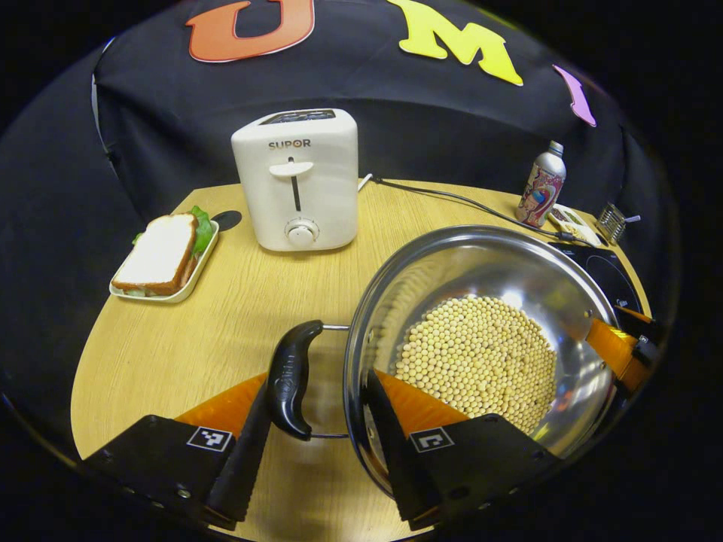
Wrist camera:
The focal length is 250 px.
Query: Find the distance between point (x=179, y=341) and the camera.
Result: 16.9 centimetres.
Query: which is deeper point (x=297, y=449) or point (x=276, y=212)
Result: Point (x=276, y=212).
Query: What depth would a depth sensor at the camera report for point (x=263, y=428)?
Result: 8.2 centimetres.
Query: Work out how far point (x=426, y=217) is from point (x=297, y=449).
Result: 35.3 centimetres.
Query: Work out how far point (x=398, y=368) is from the camera's viewpoint.
Result: 17.8 centimetres.
Query: Compare the depth of point (x=426, y=217) and point (x=261, y=387); which is closer to the camera?
Result: Point (x=261, y=387).
Query: What's the straight distance from point (x=261, y=387) over to point (x=179, y=341)?
Result: 13.0 centimetres.
